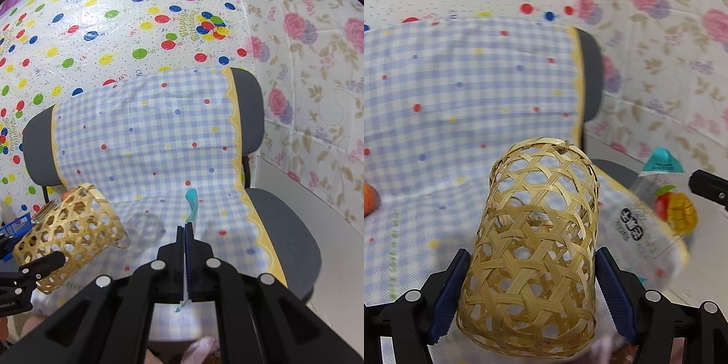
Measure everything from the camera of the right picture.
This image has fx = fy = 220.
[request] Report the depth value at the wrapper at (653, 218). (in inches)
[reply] ~8.5in.
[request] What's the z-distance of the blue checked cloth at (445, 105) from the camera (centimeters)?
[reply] ~35.4cm.
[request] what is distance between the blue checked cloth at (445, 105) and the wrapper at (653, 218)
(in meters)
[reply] ~0.377m.
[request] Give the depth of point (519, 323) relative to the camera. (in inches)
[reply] ~2.8in.
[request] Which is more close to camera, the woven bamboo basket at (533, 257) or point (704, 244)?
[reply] The woven bamboo basket at (533, 257).
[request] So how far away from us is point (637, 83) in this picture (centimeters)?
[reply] ~61.5cm.
